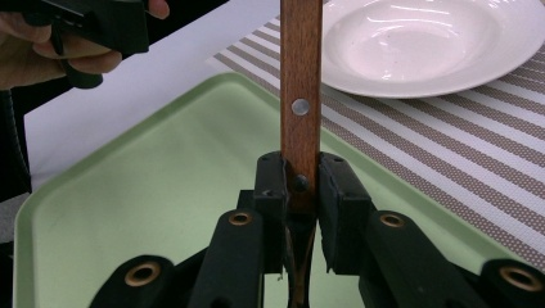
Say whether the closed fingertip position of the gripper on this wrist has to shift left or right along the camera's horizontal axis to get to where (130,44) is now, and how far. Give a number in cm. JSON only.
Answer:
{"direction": "left", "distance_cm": 7.1}

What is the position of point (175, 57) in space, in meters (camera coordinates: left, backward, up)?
(0.147, -0.425, 0.148)

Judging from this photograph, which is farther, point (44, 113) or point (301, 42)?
point (44, 113)

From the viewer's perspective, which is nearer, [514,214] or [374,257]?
[374,257]

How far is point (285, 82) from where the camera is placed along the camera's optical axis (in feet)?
0.278

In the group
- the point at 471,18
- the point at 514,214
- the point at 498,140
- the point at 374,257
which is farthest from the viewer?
the point at 471,18

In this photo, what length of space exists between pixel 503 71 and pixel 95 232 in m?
0.350

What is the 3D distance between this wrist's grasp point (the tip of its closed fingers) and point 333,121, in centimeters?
15.7

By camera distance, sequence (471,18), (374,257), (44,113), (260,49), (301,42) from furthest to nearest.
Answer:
(44,113)
(260,49)
(471,18)
(301,42)
(374,257)

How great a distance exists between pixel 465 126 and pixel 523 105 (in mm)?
47

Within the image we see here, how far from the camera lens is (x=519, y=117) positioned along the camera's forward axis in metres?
0.211

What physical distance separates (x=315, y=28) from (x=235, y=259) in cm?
6.8

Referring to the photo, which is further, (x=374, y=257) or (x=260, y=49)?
(x=260, y=49)

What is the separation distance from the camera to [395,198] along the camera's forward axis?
193 millimetres

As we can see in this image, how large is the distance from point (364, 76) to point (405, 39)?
74 millimetres

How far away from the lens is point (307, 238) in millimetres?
86

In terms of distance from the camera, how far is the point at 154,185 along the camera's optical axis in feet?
0.864

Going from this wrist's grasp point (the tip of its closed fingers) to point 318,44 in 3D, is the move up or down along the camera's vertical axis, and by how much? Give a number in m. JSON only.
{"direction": "up", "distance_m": 0.039}

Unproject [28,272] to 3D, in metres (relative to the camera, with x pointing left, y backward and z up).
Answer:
(0.204, -0.233, -0.100)

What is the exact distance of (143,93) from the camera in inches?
15.04

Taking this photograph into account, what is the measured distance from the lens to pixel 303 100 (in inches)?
3.34

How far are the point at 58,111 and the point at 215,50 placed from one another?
253mm

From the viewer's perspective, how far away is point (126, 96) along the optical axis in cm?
38.7

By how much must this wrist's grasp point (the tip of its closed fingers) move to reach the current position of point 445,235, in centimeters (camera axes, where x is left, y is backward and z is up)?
(-9.8, -5.8, -4.4)

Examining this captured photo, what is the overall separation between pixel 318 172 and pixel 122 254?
20.5 centimetres

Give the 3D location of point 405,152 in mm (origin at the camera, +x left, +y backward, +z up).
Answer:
(-104, -217, 1)

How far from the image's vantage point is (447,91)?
0.198 metres
